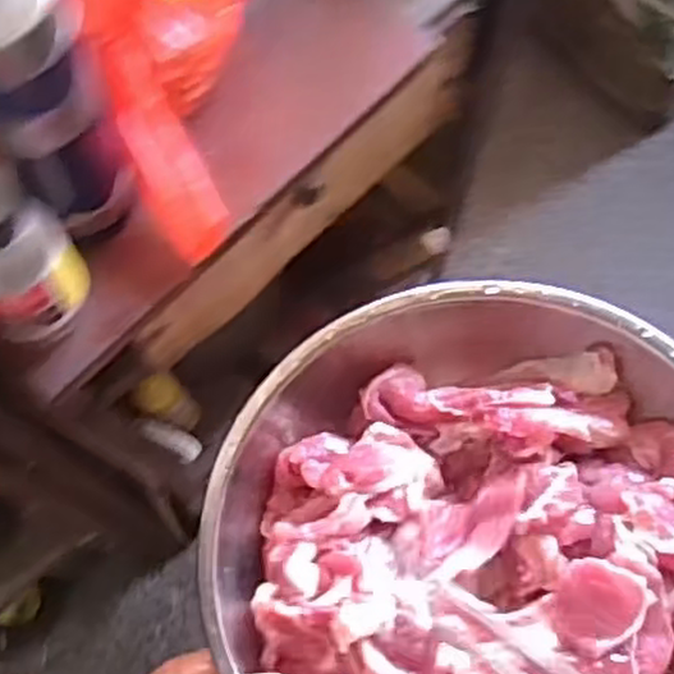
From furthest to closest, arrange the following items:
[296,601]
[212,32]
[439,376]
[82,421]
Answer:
[82,421], [212,32], [439,376], [296,601]

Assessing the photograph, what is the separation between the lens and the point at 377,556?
310mm

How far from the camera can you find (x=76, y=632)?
1191 mm

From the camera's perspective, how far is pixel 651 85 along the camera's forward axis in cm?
137.8

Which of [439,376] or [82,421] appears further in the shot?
[82,421]

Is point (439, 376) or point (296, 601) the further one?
point (439, 376)

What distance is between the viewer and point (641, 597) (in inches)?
12.10

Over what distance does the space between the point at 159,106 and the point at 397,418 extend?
0.273 m

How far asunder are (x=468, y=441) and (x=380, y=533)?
2.01 inches

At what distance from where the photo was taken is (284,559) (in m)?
0.309

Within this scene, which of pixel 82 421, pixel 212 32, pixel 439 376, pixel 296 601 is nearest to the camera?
pixel 296 601

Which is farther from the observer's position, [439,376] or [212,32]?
[212,32]

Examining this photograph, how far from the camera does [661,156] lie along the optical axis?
5.141ft

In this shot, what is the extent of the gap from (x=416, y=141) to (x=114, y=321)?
31.7 centimetres

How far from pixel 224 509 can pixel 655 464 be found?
6.45 inches

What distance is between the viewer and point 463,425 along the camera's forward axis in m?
0.338

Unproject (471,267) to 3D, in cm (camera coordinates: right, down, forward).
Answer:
(19.9, -9.8, 137.7)

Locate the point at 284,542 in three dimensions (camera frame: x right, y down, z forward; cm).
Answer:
(-2.0, 7.7, 31.3)

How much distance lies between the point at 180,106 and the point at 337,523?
0.329 m

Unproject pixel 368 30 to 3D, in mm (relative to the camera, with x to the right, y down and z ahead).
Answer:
(18, -197, 600)

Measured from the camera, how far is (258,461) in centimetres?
34.4

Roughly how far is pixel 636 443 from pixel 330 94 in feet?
1.122

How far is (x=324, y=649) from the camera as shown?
295 millimetres
